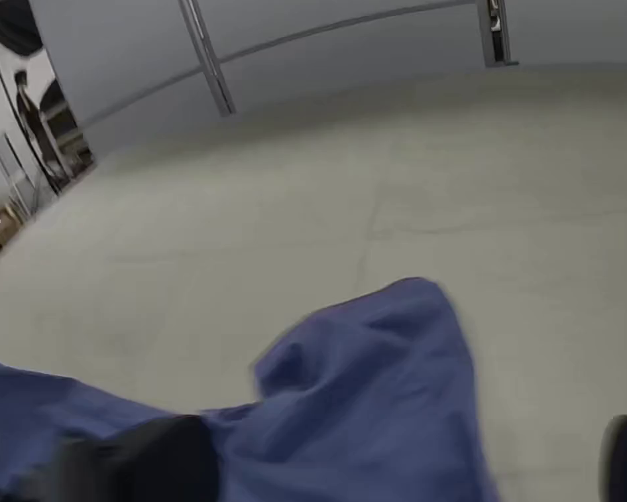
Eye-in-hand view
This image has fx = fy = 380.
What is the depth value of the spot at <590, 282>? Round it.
22 cm

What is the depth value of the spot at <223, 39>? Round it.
124 cm

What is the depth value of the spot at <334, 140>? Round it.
57 cm

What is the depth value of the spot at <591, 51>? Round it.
82 cm

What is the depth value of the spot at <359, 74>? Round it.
117 cm

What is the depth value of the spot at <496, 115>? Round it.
48 cm

